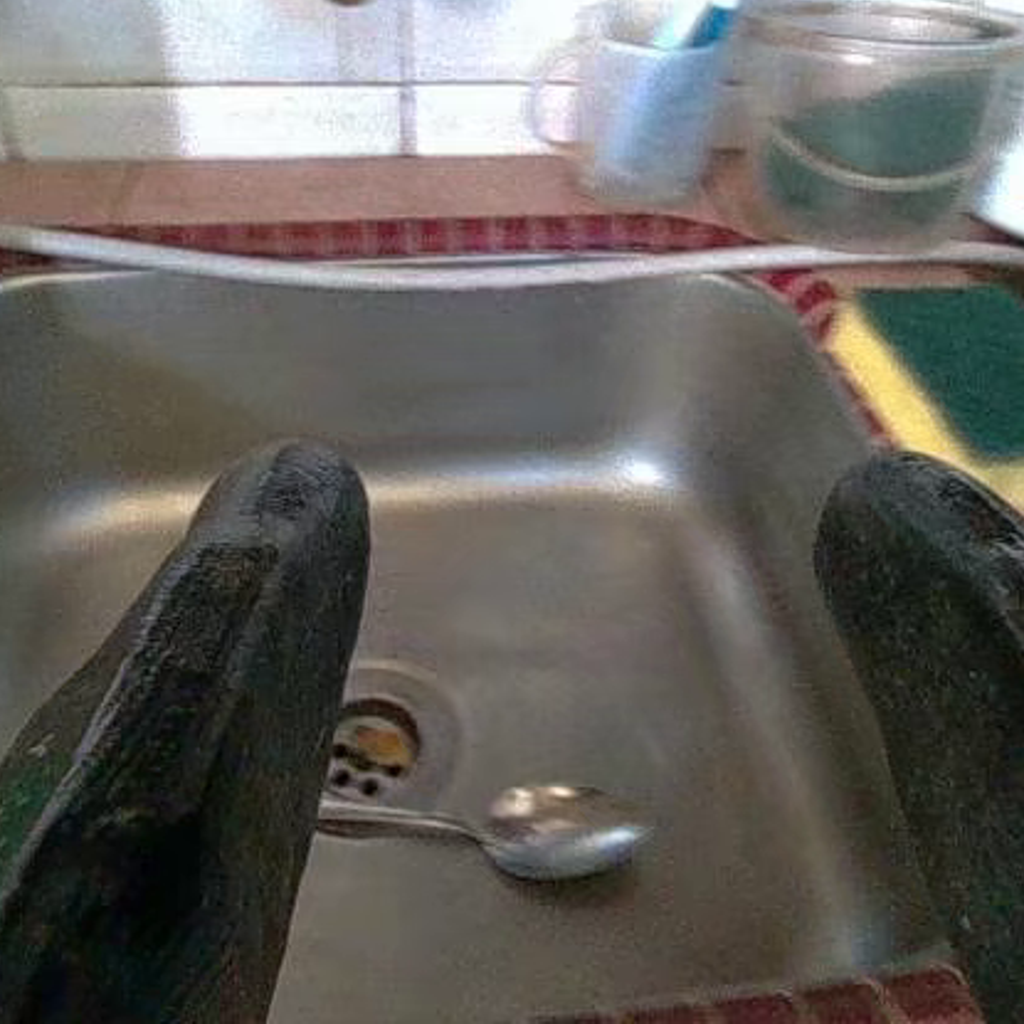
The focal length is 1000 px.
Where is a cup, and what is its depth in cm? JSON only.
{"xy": [645, 104], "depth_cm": 42.5}
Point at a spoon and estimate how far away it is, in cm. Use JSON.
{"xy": [546, 832], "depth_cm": 38.4}
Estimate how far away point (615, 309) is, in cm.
44.9
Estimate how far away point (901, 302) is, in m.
0.37
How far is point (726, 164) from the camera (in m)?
0.45
